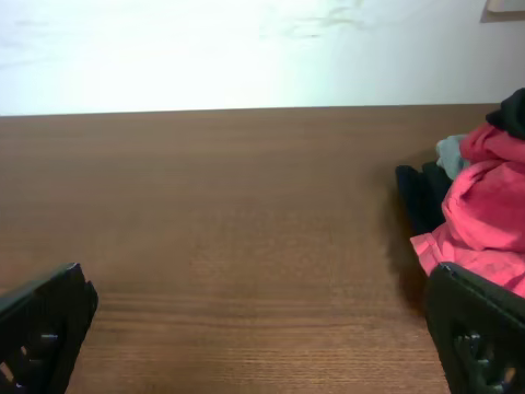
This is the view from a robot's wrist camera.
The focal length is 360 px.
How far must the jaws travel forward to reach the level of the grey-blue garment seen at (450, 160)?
about 10.4 in
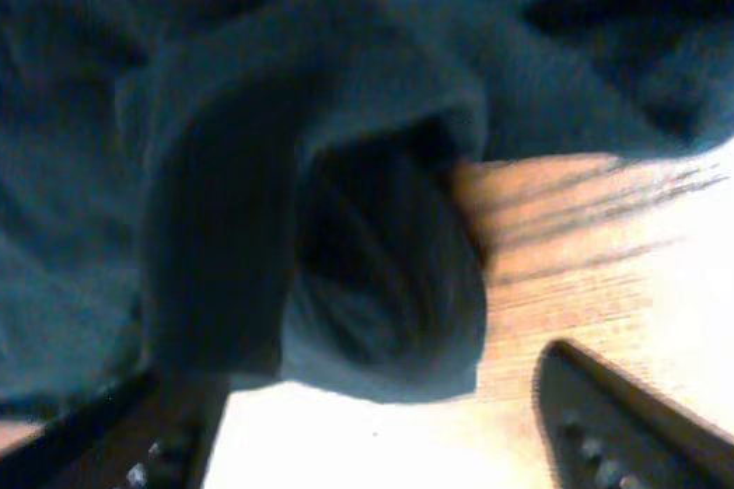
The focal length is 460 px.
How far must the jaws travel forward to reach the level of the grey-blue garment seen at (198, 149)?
about 1.2 in
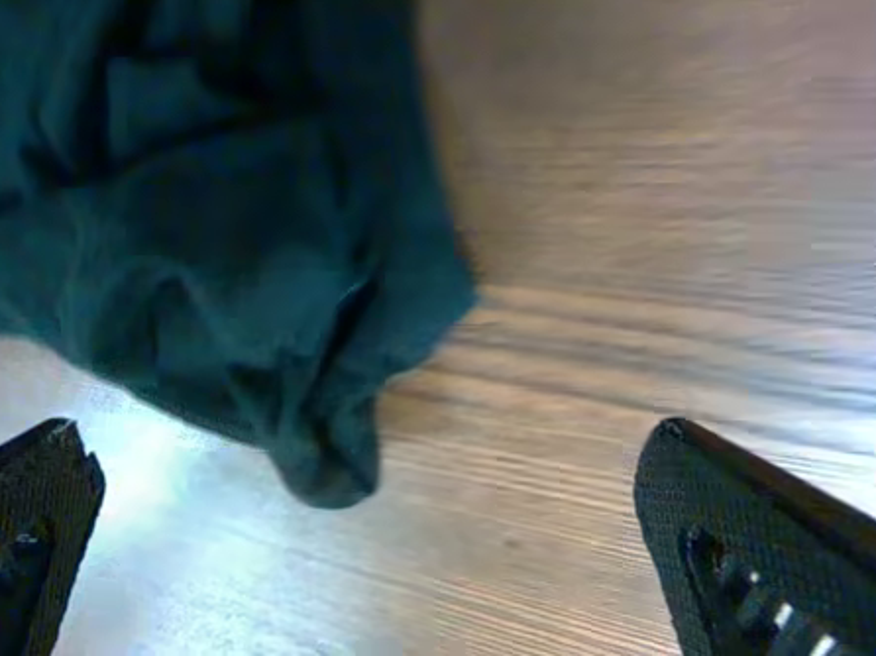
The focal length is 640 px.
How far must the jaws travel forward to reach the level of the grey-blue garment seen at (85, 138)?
about 5.3 in
